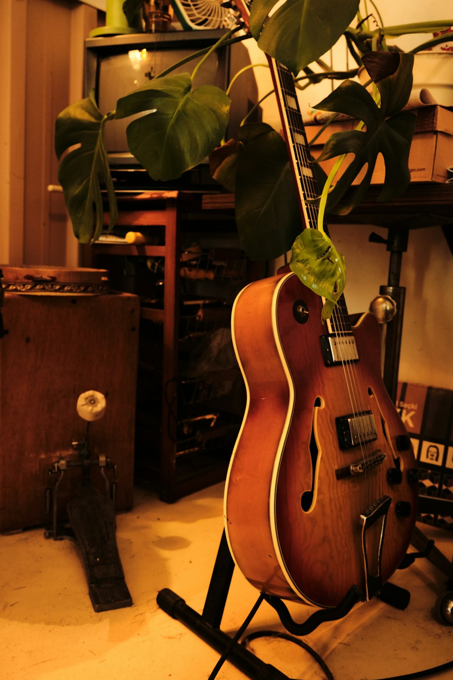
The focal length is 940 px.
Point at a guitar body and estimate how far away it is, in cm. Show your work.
Location: (309, 458)
Edge pixels: (287, 276), (333, 605)
Size in the image = sqrt((333 - 287)**2 + (605 - 276)**2) = 332 px
Physical size ~ 47.6 cm
Distance = focal length * physical size / size in the image = 940 * 47.6 / 332 = 134.8 cm
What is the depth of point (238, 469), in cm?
133.9
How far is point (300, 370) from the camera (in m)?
1.340
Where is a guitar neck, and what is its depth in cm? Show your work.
Location: (302, 167)
Edge pixels: (272, 57), (343, 332)
Size in the image = sqrt((343 - 272)**2 + (332 - 57)**2) = 284 px
Physical size ~ 43.1 cm
Distance = focal length * physical size / size in the image = 940 * 43.1 / 284 = 142.7 cm
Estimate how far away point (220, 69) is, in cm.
189.0
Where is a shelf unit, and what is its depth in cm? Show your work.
Location: (183, 334)
Edge pixels: (172, 193), (191, 492)
Size in the image = sqrt((191 - 172)**2 + (492 - 193)**2) = 300 px
Physical size ~ 65.8 cm
Distance = focal length * physical size / size in the image = 940 * 65.8 / 300 = 206.2 cm
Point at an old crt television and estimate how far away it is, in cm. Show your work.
Location: (151, 61)
Edge pixels: (84, 83), (253, 69)
Size in the image = sqrt((253 - 84)**2 + (83 - 69)**2) = 170 px
Physical size ~ 35.7 cm
Distance = focal length * physical size / size in the image = 940 * 35.7 / 170 = 197.4 cm
